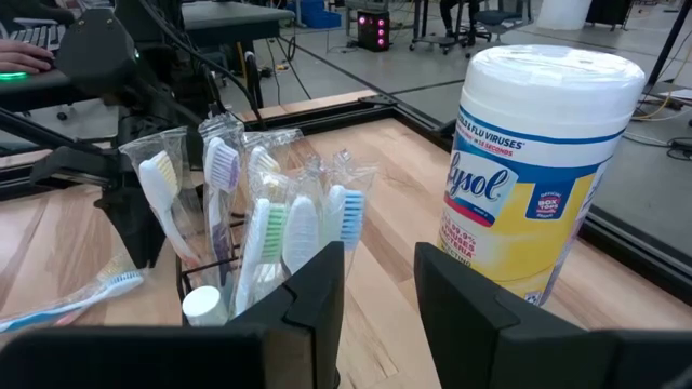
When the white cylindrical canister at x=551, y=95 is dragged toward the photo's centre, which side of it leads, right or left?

left

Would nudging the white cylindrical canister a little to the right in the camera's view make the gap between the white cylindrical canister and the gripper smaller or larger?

larger

